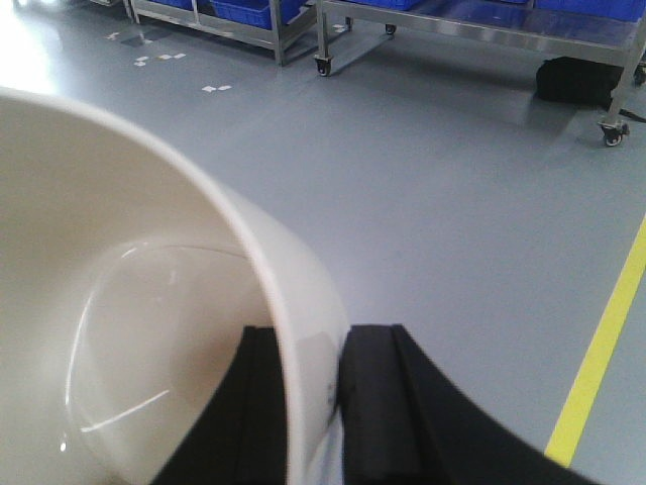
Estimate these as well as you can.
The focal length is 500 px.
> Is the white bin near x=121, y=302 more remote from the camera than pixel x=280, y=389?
yep
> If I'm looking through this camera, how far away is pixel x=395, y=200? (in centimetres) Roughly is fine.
about 175 cm
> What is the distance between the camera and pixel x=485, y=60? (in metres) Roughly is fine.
about 2.60 m
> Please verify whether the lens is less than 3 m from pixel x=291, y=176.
yep
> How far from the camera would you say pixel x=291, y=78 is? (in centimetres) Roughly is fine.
about 254 cm
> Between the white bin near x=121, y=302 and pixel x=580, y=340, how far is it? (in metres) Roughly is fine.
about 1.34 m
